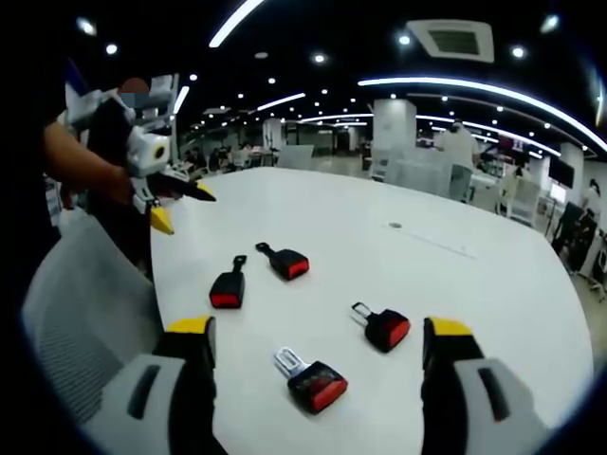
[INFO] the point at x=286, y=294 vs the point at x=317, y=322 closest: point at x=317, y=322
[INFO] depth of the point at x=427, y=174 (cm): 109.6
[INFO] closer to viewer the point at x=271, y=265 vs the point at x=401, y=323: point at x=401, y=323
